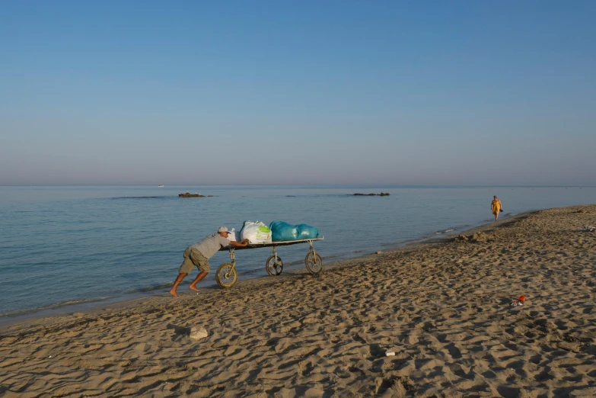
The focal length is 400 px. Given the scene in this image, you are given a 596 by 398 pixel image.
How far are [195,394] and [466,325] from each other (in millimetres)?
4017

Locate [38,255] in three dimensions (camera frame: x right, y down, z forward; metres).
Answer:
(-10.79, 2.32, 16.75)

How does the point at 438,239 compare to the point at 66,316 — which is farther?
the point at 438,239

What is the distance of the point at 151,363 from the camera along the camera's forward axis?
5.17m

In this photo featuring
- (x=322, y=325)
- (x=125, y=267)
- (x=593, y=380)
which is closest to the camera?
(x=593, y=380)

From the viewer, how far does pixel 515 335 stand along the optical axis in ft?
18.2

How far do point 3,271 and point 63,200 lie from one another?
60.0 m

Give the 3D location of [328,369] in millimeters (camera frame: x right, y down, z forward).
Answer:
(358, 2001, 4742)

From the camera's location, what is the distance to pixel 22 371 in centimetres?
508

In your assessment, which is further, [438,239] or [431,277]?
[438,239]

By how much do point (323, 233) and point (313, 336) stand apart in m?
18.7

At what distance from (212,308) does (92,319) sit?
8.00ft

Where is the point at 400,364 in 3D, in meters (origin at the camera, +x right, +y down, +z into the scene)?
(1.21, 1.95, 4.75)

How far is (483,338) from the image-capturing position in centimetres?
545

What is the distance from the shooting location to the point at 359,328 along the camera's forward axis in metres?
6.12

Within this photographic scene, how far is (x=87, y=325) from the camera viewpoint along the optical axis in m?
7.28

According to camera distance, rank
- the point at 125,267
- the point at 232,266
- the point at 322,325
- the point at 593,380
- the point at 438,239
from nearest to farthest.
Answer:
the point at 593,380
the point at 322,325
the point at 232,266
the point at 125,267
the point at 438,239

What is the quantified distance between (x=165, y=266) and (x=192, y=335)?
9361 mm

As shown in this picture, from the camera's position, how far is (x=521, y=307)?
6754mm

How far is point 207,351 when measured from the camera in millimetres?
5512

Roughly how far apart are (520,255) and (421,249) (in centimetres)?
470

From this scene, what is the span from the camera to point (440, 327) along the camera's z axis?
598 centimetres

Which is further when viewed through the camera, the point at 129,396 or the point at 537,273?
the point at 537,273
